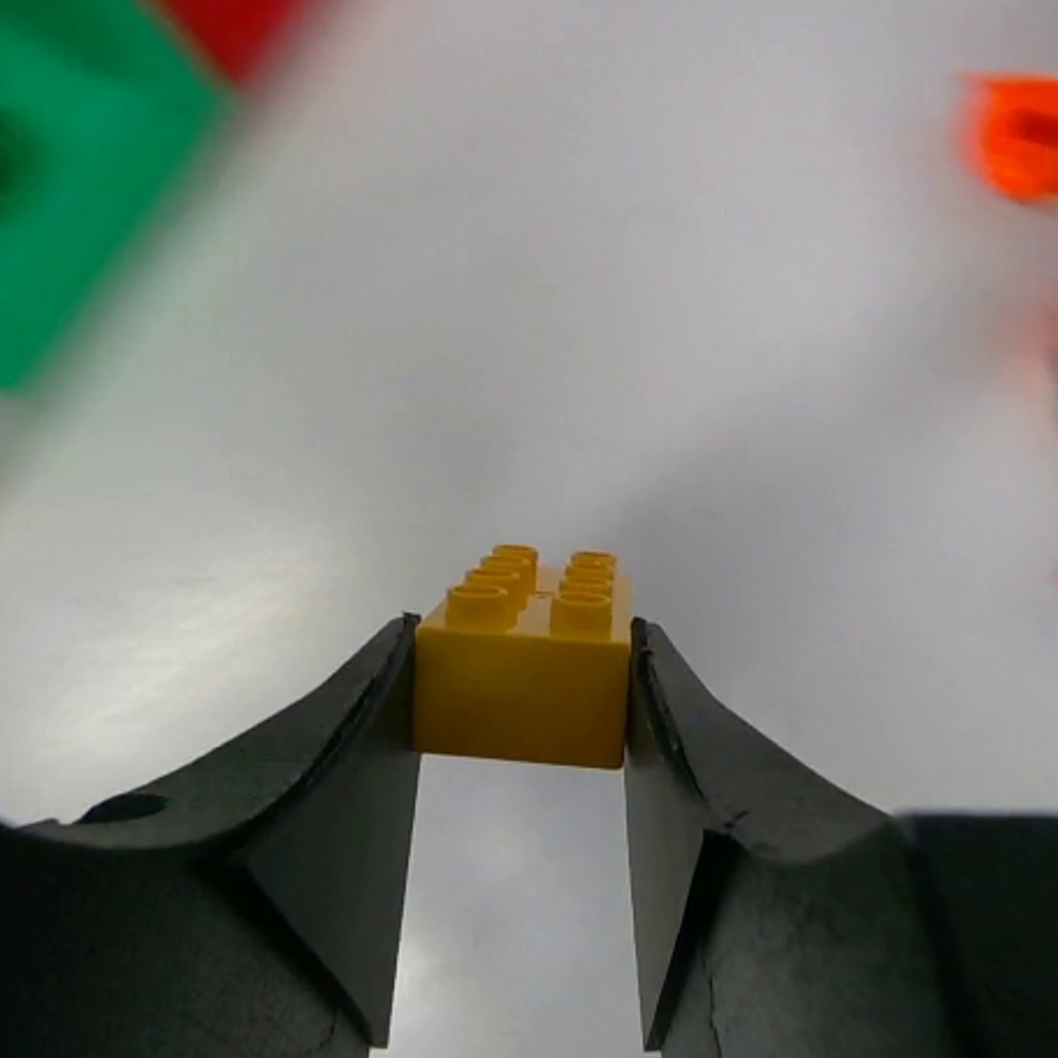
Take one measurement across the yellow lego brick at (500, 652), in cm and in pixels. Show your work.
Physical size ≈ 3.0 cm
Endpoints: (415, 647), (626, 661)
Size in pixels = sqrt((626 - 415)^2 + (661 - 647)^2) = 211 px
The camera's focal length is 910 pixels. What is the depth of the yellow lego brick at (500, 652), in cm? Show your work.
Distance from the camera = focal length * physical size / size in pixels = 910 * 3.0 / 211 = 12.9 cm
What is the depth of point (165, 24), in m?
0.267
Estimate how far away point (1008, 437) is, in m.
0.362
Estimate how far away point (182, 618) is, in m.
0.306
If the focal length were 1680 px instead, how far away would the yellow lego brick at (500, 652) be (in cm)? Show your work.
Distance from the camera = focal length * physical size / size in pixels = 1680 * 3.0 / 211 = 23.9 cm
